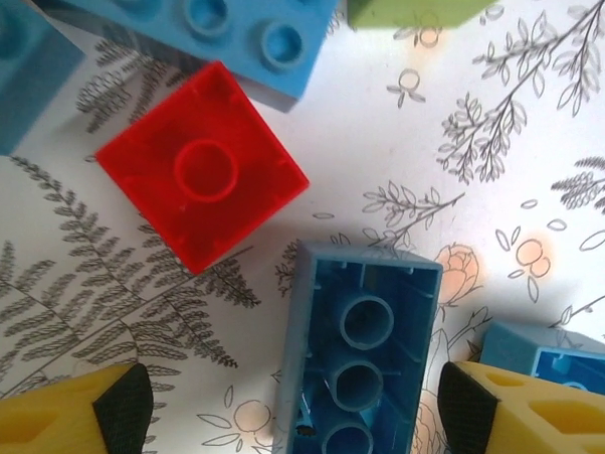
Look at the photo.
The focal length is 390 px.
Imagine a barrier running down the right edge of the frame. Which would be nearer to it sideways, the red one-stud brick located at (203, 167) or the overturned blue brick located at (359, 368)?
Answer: the overturned blue brick
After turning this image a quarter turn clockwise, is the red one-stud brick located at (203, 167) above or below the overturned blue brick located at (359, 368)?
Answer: above
